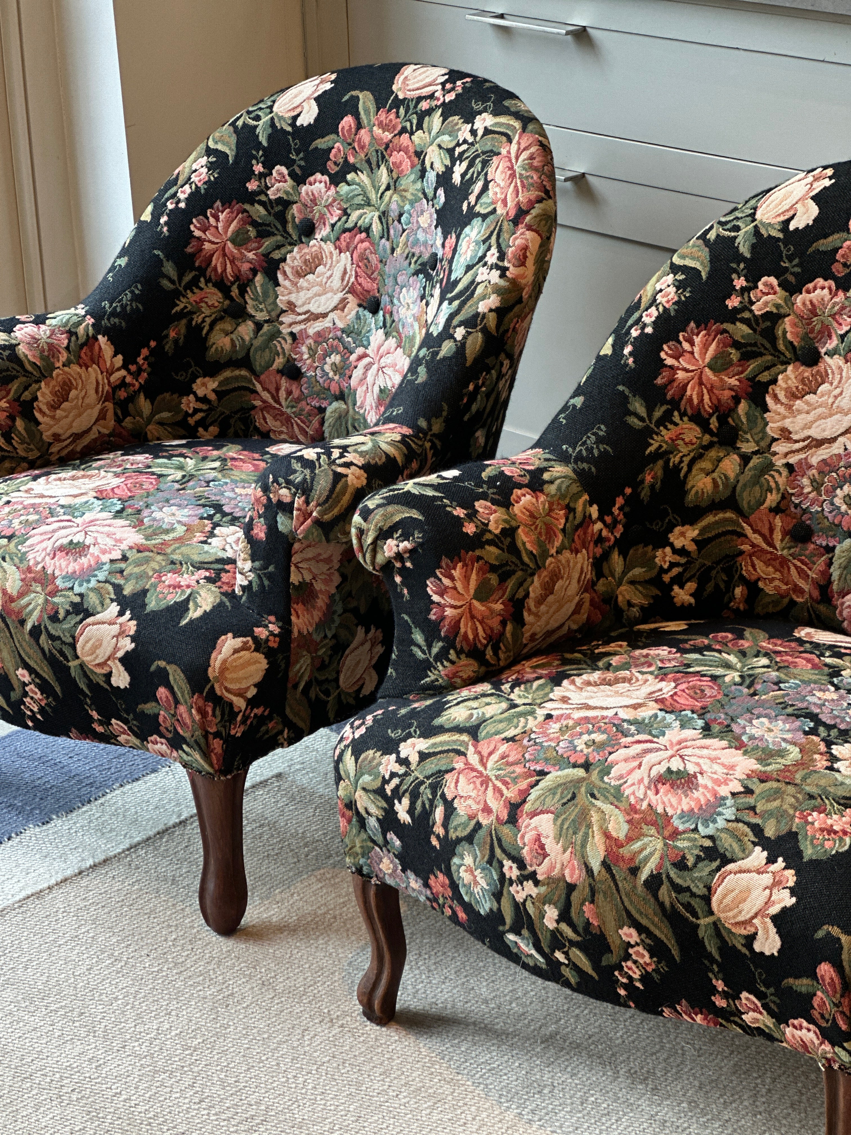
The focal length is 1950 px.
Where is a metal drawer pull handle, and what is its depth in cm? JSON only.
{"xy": [523, 23], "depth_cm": 275.6}
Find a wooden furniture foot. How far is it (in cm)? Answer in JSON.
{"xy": [221, 849], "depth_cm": 226.0}
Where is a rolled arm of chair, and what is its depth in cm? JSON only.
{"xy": [483, 566], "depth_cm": 204.3}
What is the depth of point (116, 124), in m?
3.012
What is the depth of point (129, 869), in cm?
242.8
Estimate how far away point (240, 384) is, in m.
2.668
